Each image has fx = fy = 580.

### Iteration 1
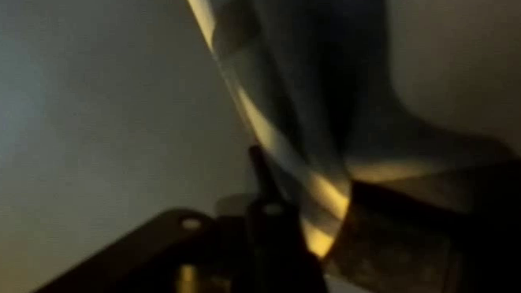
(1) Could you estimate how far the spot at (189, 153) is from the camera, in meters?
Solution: 1.51m
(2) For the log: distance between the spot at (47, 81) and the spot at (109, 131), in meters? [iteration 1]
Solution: 0.20m

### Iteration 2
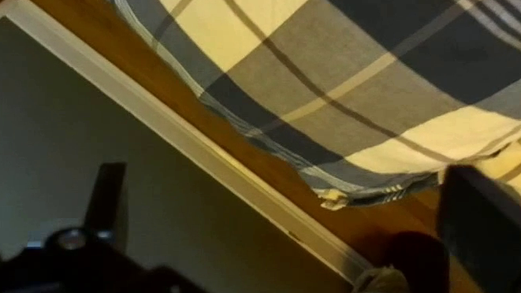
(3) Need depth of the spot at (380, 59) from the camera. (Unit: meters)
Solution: 0.46m
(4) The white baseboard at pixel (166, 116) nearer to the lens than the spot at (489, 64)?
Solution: no
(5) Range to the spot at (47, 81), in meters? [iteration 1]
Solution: 1.39m
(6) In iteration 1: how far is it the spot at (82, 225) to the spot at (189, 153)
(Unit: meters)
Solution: 0.33m
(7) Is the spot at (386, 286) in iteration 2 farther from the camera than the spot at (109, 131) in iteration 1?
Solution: yes
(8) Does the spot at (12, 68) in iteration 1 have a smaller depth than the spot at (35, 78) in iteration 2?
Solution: yes
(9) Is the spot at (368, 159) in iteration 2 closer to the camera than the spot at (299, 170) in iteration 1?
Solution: no
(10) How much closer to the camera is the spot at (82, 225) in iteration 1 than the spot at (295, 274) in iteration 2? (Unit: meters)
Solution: 0.46m
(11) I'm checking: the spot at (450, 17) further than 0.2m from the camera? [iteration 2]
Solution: yes
